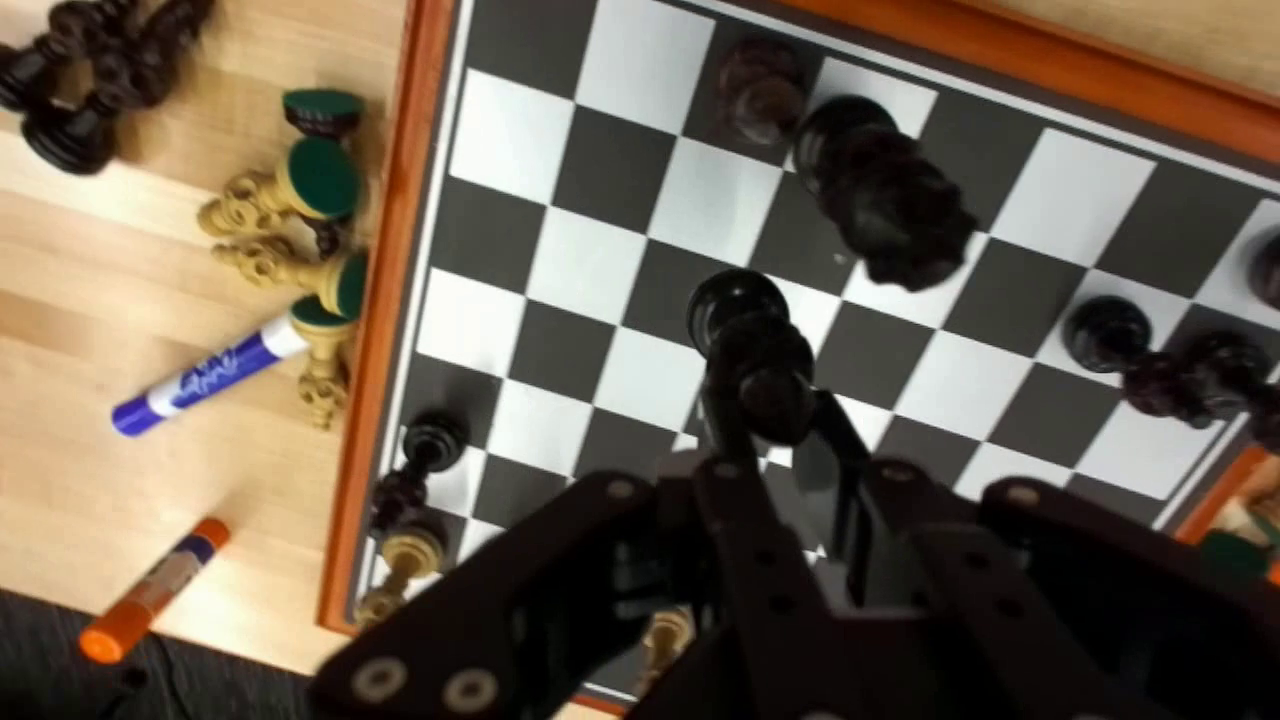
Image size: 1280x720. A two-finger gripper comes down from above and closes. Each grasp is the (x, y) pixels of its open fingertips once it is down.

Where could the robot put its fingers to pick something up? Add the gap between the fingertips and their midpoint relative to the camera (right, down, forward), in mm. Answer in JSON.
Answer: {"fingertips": [[810, 268], [971, 139]], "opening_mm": 50, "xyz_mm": [64, -40, 191]}

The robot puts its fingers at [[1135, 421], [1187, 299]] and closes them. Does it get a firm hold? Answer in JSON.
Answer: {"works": true}

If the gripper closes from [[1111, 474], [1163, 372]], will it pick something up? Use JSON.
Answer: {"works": false, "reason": "finger_hits_object"}

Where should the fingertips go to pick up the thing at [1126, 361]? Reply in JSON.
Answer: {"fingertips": [[1081, 402], [1182, 319]]}

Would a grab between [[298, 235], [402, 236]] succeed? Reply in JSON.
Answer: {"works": false, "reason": "slips"}

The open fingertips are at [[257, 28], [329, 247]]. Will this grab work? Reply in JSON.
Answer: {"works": false, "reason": "blocked"}

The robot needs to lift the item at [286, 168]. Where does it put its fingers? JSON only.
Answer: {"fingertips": [[280, 147], [389, 148]]}

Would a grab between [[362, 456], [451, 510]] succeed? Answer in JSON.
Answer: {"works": true}

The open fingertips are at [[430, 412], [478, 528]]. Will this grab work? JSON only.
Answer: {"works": false, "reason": "misses"}

